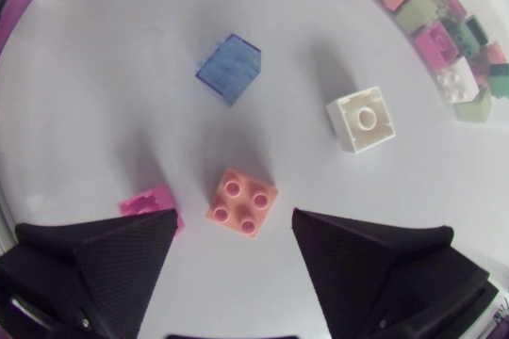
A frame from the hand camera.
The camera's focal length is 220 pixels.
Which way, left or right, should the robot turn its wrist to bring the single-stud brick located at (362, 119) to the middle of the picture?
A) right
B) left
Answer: A) right
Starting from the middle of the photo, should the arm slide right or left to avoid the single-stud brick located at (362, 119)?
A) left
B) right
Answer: A) left
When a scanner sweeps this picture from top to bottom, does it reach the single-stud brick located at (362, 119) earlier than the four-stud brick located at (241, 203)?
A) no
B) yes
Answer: B) yes
